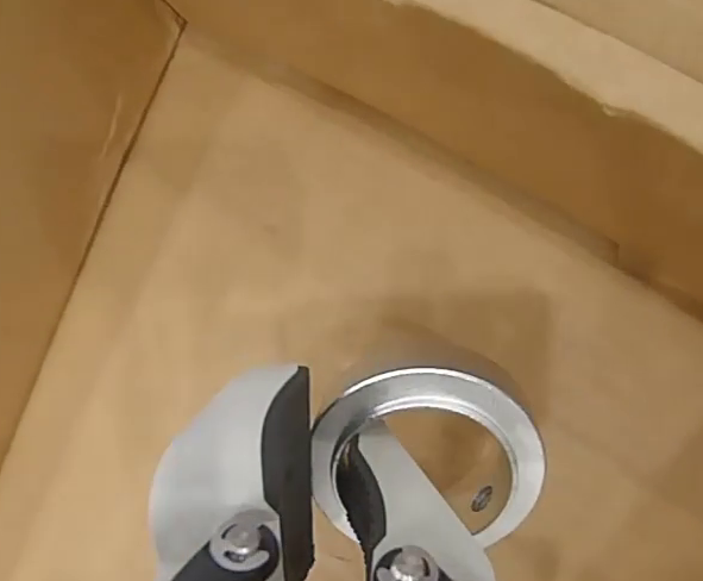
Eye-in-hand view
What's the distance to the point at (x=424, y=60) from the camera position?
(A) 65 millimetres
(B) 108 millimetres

B

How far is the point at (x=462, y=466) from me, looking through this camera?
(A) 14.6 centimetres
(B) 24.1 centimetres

A

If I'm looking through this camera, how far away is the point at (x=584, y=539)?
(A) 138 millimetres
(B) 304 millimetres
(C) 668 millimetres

A

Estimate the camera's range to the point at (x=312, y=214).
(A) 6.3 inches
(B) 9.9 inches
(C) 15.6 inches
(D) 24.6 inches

A

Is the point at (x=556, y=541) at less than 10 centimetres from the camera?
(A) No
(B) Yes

A

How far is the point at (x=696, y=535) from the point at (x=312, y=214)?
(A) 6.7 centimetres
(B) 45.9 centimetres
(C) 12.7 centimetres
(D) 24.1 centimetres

C

